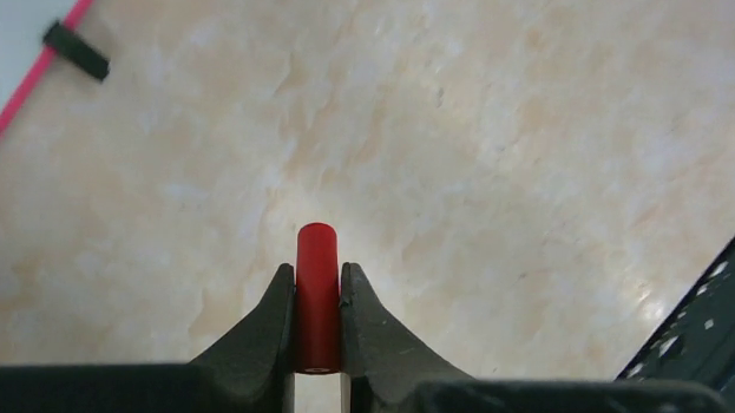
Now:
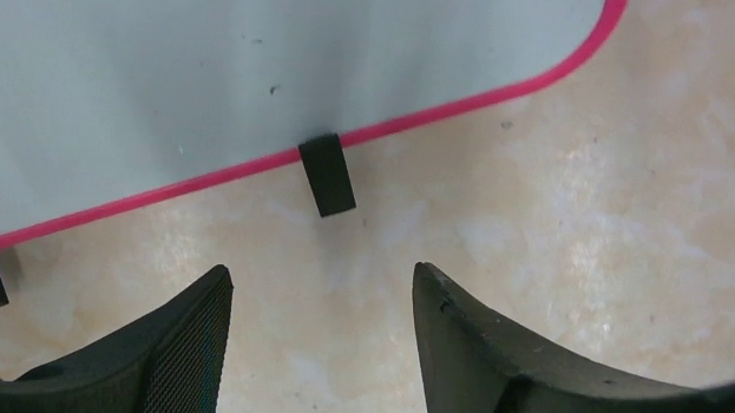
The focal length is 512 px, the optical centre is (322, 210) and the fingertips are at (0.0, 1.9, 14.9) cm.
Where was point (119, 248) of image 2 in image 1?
[7, 207]
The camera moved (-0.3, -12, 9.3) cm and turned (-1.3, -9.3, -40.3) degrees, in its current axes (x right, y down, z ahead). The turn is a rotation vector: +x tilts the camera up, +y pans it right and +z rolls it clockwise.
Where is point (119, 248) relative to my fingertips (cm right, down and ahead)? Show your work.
Same point in image 1: (7, 207)
Lens distortion: small
Corrected for the turn = (7, 207) rotated by (1.3, 9.3, 40.3) degrees = (178, 35)
Parallax in y = 35 − 248 = -213 px
Pixels from centre = 35 − 210 = -175 px
Depth = (focal length × move down − pixels from centre × move ahead) ÷ parallax = (512 × (-12) − (-175) × 9.3) ÷ (-213) = (-6144 − (-1627.5)) ÷ (-213) = -4516.5 ÷ (-213) = 21.2 cm
Right of the camera = (x − centre x) × depth ÷ focal length = (119 − 322) × 21.2 ÷ 512 = -8.4 cm
Down from the camera = (y − centre y) × depth ÷ focal length = (248 − 210) × 21.2 ÷ 512 = 1.6 cm
Offset = (right, down, depth) − fingertips = (-8.4, 1.6, 21.2) − (0.0, 1.9, 14.9) = (-8.4, -0.3, 6.3) cm
Between the fingers? no
